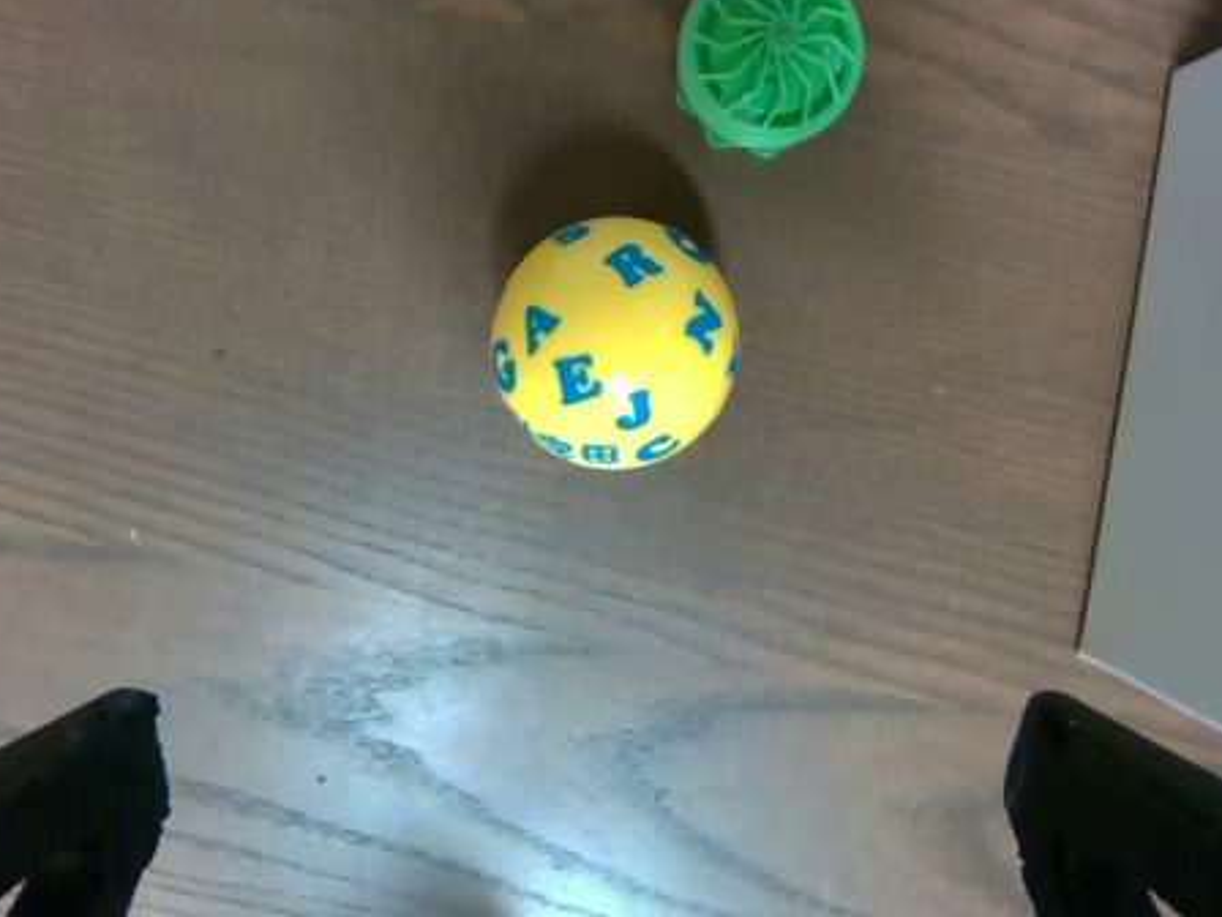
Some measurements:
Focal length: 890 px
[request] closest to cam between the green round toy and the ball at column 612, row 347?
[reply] The ball.
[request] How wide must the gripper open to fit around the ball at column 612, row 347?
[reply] 61 millimeters.
